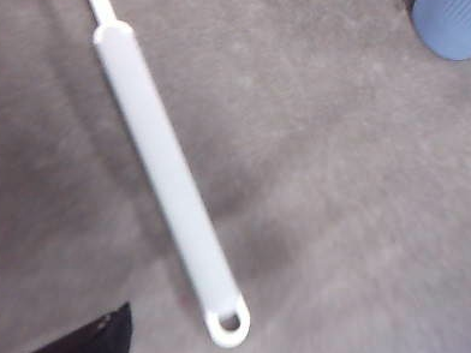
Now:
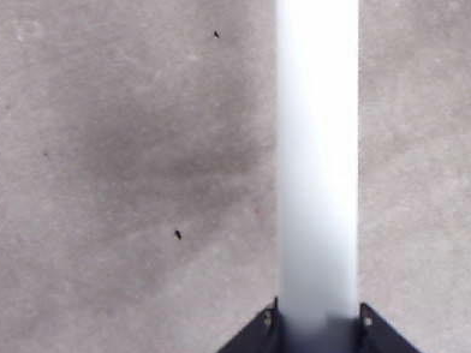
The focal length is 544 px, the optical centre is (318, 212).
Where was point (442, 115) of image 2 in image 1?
[373, 181]
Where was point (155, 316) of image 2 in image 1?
out of view
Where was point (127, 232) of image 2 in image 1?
[30, 336]
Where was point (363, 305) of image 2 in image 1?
on the gripper
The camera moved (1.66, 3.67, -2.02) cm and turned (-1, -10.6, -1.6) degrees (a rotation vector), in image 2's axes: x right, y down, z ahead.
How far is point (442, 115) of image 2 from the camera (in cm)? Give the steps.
Match in image 1: (373, 181)
Lens distortion: small
Corrected for the turn = (373, 181) rotated by (1, 10.6, 1.6) degrees = (479, 173)
Disparity in y = 173 - 115 = 58 px
Pixels from centre = 173 - 212 = -39 px
Depth = (focal length * move down - pixels from centre * move ahead) / disparity = (544 * 3.67 - (-39) * (-2.02)) / 58 = (1996.48 - 78.78) / 58 = 1917.7 / 58 = 33.1 cm
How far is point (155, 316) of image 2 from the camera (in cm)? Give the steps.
Match in image 1: out of view, so can't triangulate
Estimated depth ≈ 27.1 cm
